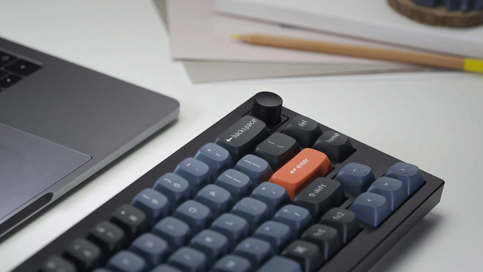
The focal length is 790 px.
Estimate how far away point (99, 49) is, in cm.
63.5
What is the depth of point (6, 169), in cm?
46.2
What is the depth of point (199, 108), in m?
0.561
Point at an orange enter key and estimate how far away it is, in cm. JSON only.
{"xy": [302, 171], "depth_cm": 43.2}
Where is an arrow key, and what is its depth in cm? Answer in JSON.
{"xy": [390, 190], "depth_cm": 42.2}
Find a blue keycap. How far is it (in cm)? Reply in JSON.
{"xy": [371, 208], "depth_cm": 41.2}
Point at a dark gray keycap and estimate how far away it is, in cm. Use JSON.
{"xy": [243, 136], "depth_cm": 45.2}
